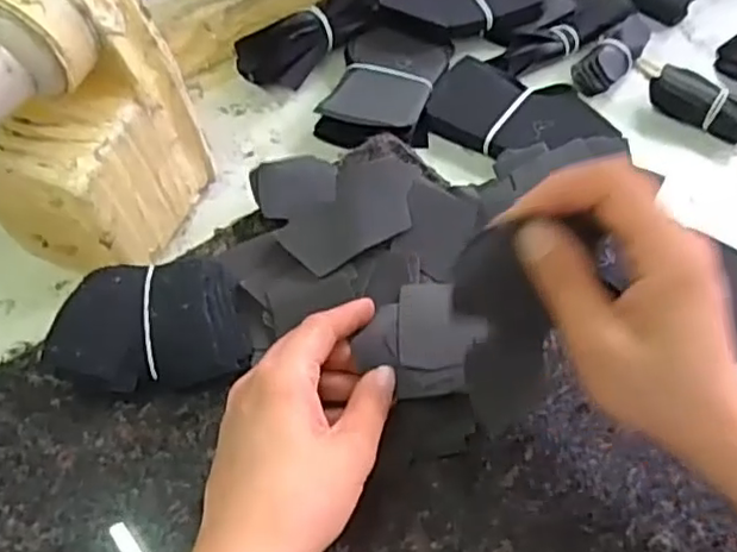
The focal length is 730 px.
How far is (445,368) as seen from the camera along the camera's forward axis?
1.230 feet

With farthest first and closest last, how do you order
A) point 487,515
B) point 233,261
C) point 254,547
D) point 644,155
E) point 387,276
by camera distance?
point 644,155, point 233,261, point 387,276, point 487,515, point 254,547

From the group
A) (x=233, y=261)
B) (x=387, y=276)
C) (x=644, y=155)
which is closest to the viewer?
(x=387, y=276)

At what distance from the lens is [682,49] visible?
1.980ft

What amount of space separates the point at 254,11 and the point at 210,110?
0.09 metres

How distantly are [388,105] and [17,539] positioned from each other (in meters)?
0.37

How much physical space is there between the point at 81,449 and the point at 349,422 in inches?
6.59

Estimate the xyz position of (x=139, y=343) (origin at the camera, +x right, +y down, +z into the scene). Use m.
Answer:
(-0.127, 0.037, 0.405)

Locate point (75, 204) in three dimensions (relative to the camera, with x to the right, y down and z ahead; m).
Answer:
(-0.161, -0.040, 0.401)

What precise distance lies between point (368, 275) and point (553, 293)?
0.440ft

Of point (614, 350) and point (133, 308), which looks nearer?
point (614, 350)

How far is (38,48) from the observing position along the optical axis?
1.184 ft

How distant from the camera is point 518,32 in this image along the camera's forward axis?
22.85 inches

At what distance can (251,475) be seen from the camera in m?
0.30

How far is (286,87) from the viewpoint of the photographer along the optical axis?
56.7cm

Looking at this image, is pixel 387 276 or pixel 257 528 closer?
pixel 257 528

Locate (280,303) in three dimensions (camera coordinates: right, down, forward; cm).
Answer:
(-5.2, 1.6, 42.9)

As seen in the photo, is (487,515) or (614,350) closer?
(614,350)

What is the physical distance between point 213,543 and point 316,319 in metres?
0.11

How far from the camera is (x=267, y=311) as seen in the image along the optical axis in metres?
0.43

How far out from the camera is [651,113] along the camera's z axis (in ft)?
1.79

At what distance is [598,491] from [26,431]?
1.029 ft

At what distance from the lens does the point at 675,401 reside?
293 millimetres
